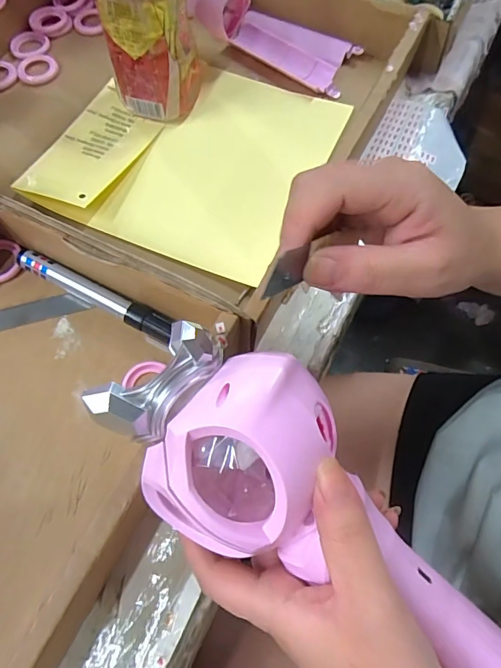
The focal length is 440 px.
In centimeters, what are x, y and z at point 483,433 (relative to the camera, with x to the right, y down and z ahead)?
(19.2, 8.2, 36.1)

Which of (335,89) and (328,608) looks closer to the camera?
(328,608)

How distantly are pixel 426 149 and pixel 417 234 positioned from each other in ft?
0.837

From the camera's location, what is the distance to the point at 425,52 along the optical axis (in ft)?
1.371

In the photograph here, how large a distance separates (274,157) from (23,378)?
0.265 m

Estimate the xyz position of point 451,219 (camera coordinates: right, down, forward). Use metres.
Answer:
(0.088, -0.050, 0.193)

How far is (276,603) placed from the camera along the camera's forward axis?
0.617 feet

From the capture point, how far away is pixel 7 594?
9.80 inches

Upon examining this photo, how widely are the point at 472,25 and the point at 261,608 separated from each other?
571mm

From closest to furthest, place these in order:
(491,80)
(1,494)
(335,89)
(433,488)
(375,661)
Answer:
(375,661)
(1,494)
(433,488)
(335,89)
(491,80)

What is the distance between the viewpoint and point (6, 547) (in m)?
0.262

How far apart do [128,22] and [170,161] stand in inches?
3.86

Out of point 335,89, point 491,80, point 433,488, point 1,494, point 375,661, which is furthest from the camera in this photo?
point 491,80

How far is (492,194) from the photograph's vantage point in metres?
0.837

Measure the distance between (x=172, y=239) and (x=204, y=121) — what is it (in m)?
0.129

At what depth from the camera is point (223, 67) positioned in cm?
43.8

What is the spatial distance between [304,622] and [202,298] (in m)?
0.176

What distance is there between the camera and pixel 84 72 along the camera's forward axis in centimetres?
41.5

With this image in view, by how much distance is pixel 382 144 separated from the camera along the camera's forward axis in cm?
40.2

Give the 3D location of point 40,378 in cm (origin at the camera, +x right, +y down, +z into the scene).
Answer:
(-14.4, 3.1, 30.1)

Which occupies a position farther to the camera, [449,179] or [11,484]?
[449,179]

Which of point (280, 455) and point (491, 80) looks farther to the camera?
point (491, 80)

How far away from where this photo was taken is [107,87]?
400 mm
